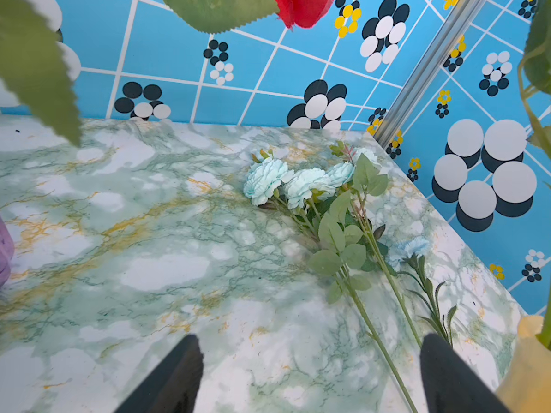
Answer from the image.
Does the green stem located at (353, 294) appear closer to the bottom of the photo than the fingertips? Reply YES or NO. NO.
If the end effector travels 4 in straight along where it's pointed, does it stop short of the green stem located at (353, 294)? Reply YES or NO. YES
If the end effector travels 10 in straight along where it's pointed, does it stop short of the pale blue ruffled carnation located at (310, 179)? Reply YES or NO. YES
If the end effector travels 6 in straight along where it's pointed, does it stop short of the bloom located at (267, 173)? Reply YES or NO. YES
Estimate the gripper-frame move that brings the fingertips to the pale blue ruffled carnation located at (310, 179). It's 0.3 in to the right, 4.7 in down and 13.3 in forward in the gripper's frame.
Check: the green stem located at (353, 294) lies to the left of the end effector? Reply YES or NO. NO
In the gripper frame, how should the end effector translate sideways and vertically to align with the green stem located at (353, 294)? To line the gripper up with the green stem located at (353, 294) in its own frame, it should move 2.5 in to the right and 8.7 in down.
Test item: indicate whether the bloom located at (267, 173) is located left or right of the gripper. From what I can see, left.
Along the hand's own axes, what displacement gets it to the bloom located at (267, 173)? The hand-frame displacement from the fingertips to the bloom located at (267, 173) is 2.0 in to the left, 4.1 in down and 12.8 in forward.
